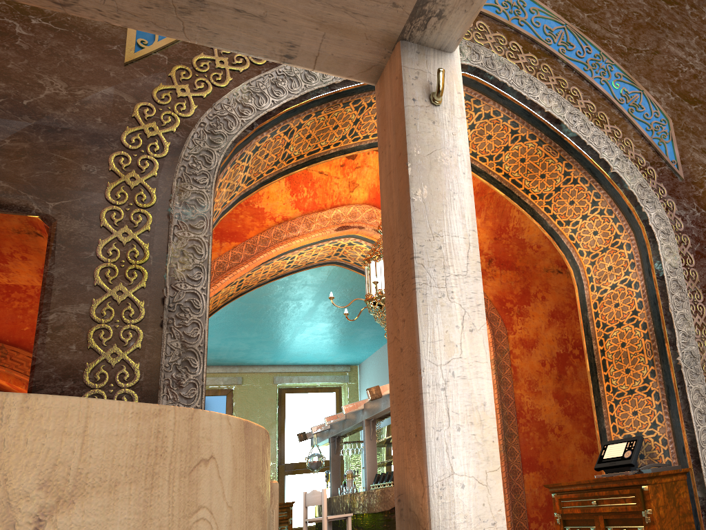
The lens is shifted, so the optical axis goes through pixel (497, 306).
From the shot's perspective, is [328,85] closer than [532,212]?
Yes

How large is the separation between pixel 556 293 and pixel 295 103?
5.44m

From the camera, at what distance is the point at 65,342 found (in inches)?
118

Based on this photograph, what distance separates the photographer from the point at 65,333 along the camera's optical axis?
300 centimetres

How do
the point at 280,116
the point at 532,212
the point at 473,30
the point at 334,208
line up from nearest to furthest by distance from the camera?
1. the point at 280,116
2. the point at 473,30
3. the point at 532,212
4. the point at 334,208

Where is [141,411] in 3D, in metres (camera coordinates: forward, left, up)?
(0.45, 0.27, -0.08)

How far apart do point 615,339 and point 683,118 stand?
2.49 m

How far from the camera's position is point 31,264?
143 inches

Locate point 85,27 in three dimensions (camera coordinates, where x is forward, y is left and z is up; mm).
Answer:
(3510, 2476, 1671)

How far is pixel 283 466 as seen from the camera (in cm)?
1357

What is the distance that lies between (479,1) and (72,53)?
3006 millimetres

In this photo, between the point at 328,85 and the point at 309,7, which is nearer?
the point at 309,7

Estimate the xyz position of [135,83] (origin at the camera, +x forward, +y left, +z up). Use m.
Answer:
(3.55, 2.20, 1.35)

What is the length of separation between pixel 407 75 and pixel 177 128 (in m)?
2.45

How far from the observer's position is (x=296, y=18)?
1.74 meters

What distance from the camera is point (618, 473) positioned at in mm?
5093

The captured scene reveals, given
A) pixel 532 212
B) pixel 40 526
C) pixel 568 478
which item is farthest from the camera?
pixel 568 478

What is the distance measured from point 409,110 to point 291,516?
41.8 feet

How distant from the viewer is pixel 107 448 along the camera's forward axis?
0.42m

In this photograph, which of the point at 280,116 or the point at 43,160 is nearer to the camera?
the point at 43,160

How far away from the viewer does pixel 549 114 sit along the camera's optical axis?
17.1ft

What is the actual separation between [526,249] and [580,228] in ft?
9.26

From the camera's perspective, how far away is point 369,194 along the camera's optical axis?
749 centimetres
